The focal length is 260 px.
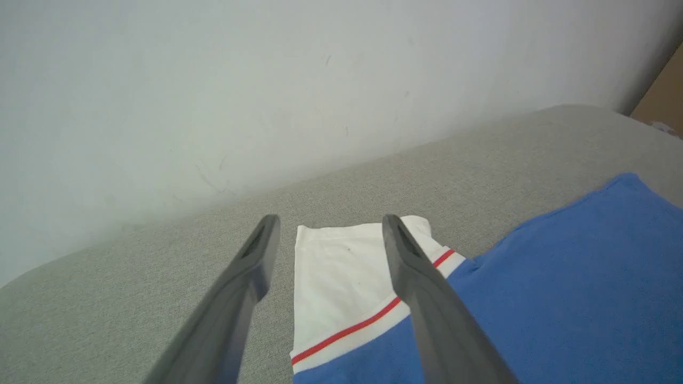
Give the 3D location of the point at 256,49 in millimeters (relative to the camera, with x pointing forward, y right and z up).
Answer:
(356, -114, 185)

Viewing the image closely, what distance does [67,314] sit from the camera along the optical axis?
254 millimetres

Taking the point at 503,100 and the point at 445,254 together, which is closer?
the point at 445,254

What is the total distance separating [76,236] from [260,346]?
1.450 ft

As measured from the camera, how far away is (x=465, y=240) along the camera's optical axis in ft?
0.976

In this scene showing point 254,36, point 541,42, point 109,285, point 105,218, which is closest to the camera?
point 109,285

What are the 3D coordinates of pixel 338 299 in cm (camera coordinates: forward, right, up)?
(24.1, -0.1, -10.6)

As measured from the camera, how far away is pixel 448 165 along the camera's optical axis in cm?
39.8

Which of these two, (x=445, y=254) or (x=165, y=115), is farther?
(x=165, y=115)

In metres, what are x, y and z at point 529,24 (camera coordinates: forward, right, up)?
(0.491, 0.366, 0.310)

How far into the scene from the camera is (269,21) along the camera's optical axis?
0.340 metres

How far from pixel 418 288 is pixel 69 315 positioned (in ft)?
1.196

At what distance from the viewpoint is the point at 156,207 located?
45.4 cm

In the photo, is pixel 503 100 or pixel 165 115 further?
pixel 503 100

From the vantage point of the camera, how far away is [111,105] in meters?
0.335

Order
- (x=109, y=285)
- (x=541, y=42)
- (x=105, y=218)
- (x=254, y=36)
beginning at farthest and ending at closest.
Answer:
1. (x=541, y=42)
2. (x=105, y=218)
3. (x=254, y=36)
4. (x=109, y=285)

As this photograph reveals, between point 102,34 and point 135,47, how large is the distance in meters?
0.033

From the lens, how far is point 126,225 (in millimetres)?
452

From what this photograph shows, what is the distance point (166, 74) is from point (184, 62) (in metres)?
0.029

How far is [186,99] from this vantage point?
14.35 inches

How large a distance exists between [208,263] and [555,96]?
33.40 inches

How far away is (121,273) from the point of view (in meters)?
0.287

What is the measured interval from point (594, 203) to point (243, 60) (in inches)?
19.05
